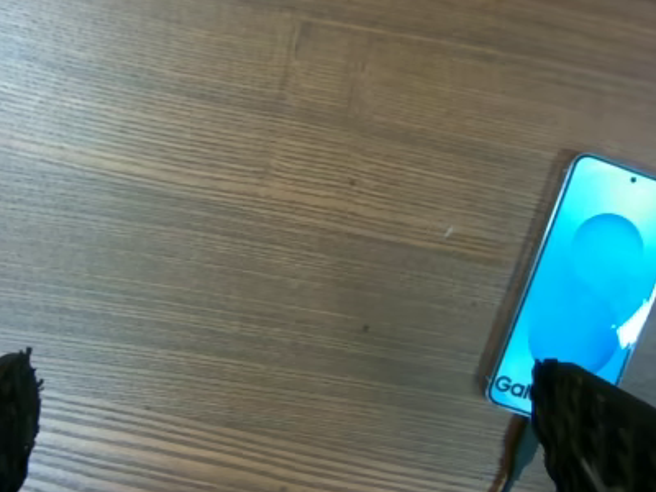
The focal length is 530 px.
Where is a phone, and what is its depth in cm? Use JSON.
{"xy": [620, 209], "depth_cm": 28.6}
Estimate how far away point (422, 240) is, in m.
0.289
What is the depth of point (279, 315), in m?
0.288
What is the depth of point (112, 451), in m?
0.289
